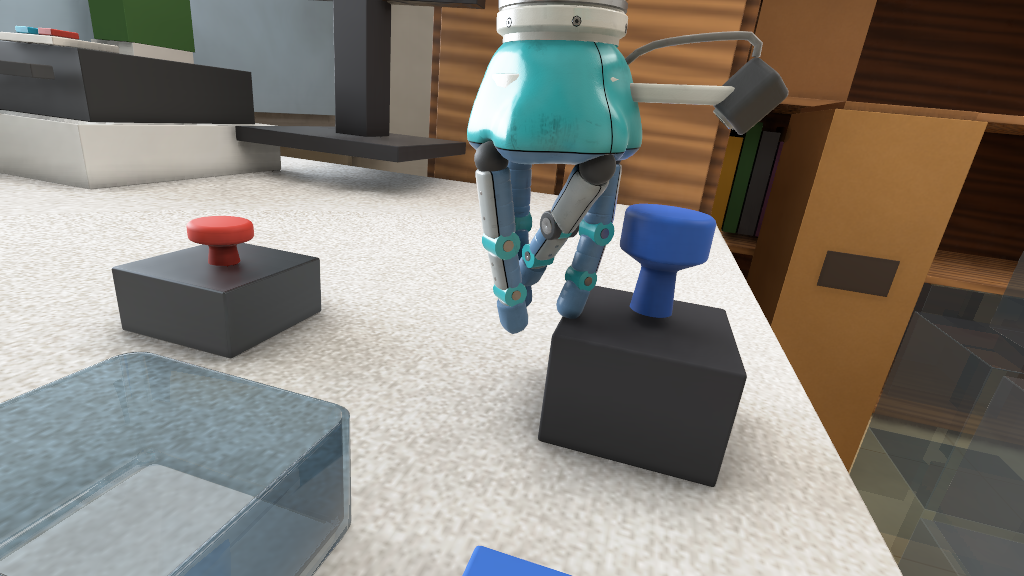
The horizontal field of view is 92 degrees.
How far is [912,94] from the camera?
2.067 meters

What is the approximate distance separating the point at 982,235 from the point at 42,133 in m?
3.101

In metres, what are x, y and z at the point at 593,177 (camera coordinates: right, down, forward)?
(0.036, -0.049, 0.217)

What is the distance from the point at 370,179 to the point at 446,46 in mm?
391

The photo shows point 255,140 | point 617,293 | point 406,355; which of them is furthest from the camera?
point 255,140

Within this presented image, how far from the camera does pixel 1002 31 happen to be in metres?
1.930

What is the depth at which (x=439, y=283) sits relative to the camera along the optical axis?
1.748ft

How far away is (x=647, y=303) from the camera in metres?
0.286

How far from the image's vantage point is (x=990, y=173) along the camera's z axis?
207.0 cm

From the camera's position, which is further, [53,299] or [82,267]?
[82,267]

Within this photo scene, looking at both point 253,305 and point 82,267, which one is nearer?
point 253,305

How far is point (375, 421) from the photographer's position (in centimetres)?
29.3

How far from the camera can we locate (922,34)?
78.78 inches

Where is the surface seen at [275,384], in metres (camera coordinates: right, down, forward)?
(-0.153, 0.063, 0.320)

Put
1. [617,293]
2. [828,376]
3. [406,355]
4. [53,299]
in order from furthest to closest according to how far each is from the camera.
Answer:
[828,376] > [53,299] > [406,355] > [617,293]

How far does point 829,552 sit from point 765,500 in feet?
0.115

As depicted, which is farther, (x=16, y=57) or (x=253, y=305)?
(x=16, y=57)

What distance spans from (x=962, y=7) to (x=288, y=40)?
9.538ft

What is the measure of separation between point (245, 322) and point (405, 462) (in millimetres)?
172

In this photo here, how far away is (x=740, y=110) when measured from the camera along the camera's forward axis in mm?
211

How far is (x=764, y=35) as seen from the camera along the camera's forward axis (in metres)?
1.756

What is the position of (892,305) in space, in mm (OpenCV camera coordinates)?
(1013, 47, 1312)

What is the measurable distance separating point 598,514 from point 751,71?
214mm
